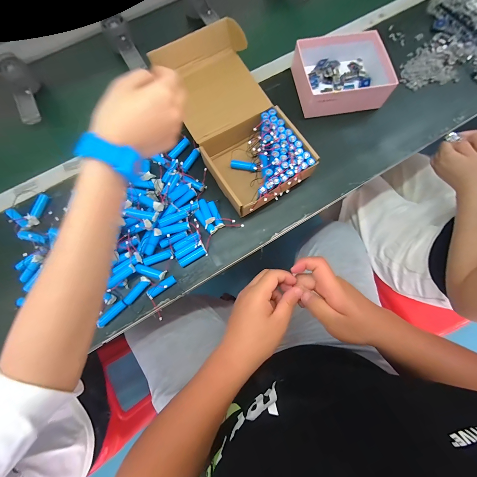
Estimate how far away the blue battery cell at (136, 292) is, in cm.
38.7
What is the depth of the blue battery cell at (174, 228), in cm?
39.5
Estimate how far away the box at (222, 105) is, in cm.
40.9
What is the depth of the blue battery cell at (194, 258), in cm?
40.2
